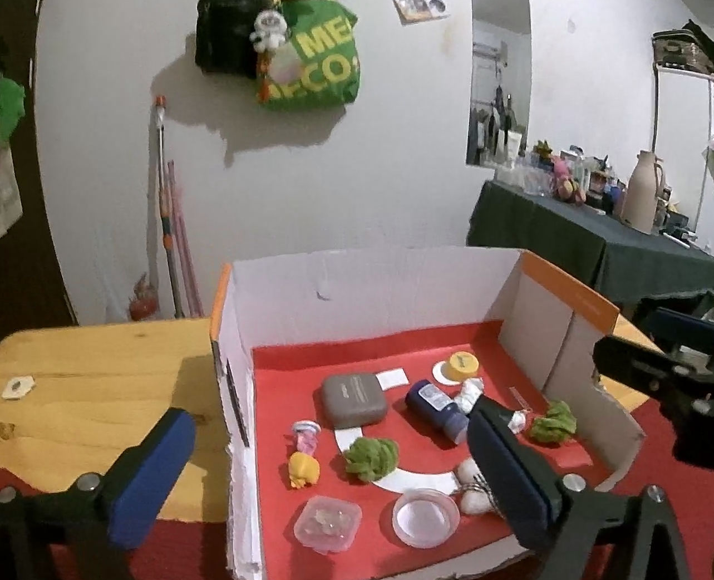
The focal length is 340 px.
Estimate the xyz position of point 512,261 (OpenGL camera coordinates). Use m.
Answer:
(0.152, 0.029, -0.309)

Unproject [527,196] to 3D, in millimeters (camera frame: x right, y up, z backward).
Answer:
(590, 327, -1044)

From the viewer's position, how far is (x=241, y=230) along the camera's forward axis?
1.196m

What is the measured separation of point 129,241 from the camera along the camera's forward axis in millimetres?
1121

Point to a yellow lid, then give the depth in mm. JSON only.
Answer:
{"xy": [462, 363], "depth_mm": 298}

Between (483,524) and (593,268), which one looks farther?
(593,268)

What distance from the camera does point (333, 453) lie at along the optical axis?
0.221m

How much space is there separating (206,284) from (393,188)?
808mm

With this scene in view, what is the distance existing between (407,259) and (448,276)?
0.046 metres

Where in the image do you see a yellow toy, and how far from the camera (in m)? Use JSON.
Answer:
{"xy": [303, 469], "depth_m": 0.189}

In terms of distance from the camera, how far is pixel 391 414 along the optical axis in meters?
0.258

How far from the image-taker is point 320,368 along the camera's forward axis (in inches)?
11.83

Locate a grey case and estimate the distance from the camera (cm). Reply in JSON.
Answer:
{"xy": [353, 399], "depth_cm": 24.7}

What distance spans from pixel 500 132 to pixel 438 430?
4.268 feet

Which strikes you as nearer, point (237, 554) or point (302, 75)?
point (237, 554)

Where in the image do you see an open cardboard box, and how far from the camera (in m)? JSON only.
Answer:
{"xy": [363, 284], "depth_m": 0.288}

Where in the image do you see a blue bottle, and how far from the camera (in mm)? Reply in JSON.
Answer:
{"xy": [436, 408], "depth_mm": 237}

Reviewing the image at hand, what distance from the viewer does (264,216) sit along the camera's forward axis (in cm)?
118.8

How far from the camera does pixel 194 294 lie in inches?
49.51

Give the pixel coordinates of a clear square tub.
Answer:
[328,524]

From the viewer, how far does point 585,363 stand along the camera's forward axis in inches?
9.14

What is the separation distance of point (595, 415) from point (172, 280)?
1.302 m

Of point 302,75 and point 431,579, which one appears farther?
point 302,75
